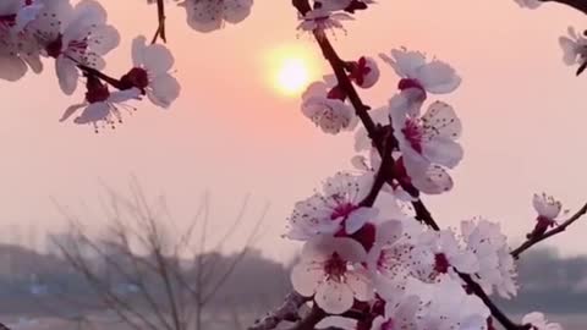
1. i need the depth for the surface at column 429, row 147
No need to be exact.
Approximately 24 in.
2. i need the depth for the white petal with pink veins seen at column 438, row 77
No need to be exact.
Approximately 24 in.
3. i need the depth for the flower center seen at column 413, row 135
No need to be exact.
Approximately 23 in.
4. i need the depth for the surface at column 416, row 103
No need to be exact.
Approximately 24 in.
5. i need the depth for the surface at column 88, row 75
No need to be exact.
Approximately 25 in.
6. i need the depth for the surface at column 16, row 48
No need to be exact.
Approximately 24 in.
